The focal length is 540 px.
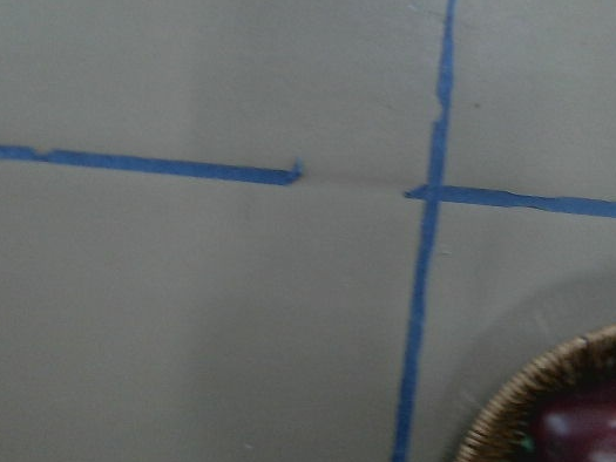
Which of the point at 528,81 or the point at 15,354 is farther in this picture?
the point at 15,354

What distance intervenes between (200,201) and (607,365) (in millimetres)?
260

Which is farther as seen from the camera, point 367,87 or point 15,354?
point 15,354

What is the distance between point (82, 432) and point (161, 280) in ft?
0.373

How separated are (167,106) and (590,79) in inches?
10.67

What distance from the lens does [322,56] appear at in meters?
0.349

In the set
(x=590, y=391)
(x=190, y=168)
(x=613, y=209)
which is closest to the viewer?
(x=590, y=391)

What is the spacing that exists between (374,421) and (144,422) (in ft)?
0.493

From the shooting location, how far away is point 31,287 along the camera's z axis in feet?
1.238

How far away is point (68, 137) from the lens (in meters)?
0.374

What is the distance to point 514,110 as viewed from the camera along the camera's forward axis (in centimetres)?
33.0

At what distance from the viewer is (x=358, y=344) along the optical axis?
13.53 inches

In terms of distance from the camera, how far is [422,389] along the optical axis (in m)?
0.337

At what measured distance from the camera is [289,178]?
0.351 metres

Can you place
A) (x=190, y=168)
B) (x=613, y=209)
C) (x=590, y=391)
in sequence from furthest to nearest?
(x=190, y=168) → (x=613, y=209) → (x=590, y=391)

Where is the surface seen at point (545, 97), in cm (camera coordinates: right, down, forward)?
(14.7, -8.2, 32.7)

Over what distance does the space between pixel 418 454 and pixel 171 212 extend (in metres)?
0.220

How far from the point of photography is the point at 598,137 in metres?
0.322

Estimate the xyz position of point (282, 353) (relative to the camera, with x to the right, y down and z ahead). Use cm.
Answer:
(-1.6, 7.8, 35.1)

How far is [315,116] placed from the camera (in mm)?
349

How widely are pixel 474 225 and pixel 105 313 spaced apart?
0.814 feet

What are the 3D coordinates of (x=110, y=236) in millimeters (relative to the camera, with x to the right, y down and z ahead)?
(-132, 3, 369)

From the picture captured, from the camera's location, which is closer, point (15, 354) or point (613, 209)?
point (613, 209)
